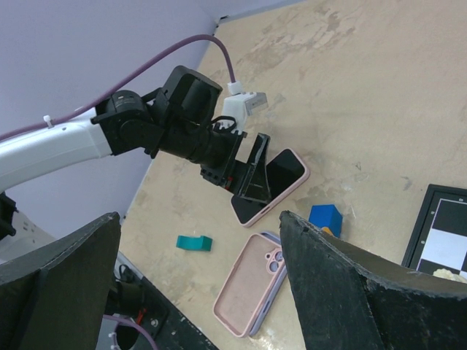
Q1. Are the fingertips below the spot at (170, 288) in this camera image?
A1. no

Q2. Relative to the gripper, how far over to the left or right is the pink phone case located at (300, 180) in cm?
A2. 16.4 centimetres to the right

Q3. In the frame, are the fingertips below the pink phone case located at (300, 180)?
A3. yes

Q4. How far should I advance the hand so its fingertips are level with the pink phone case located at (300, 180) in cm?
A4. 26.5 centimetres

